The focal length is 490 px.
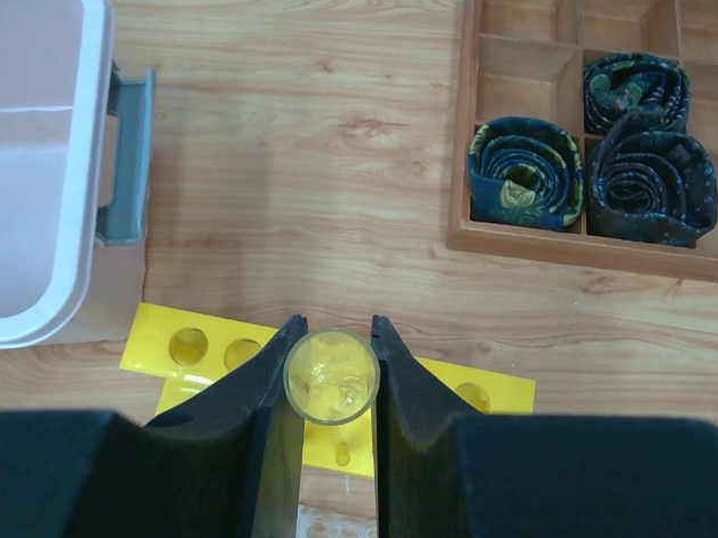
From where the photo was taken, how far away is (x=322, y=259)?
386mm

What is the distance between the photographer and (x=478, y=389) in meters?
0.274

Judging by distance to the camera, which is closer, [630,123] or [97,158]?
[97,158]

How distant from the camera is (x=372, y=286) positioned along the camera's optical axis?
0.381 meters

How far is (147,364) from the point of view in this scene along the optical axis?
0.271 m

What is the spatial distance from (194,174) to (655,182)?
363mm

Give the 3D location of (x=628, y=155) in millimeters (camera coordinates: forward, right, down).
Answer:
(364, 201, -85)

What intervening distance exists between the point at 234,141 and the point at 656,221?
0.326 metres

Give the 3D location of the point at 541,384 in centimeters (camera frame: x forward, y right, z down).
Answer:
(36.2, 13.5, 8.5)

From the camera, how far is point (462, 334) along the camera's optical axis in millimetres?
372

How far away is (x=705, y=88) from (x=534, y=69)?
0.149 metres

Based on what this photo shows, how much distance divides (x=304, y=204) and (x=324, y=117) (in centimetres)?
8.3

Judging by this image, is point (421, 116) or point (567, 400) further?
point (421, 116)

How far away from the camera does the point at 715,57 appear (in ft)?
1.450

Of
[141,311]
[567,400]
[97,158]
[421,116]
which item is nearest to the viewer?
[97,158]

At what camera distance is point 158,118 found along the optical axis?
420 mm

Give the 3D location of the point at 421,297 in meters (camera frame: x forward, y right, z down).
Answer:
(0.379, 0.049, 0.022)

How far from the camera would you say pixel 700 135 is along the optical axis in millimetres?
420

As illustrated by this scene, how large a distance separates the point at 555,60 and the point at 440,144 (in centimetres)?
11.9

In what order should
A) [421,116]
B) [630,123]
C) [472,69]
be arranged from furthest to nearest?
[421,116], [472,69], [630,123]

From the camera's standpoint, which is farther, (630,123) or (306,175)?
(306,175)

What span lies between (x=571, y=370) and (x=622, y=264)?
9.0 cm

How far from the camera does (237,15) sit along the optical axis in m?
0.452
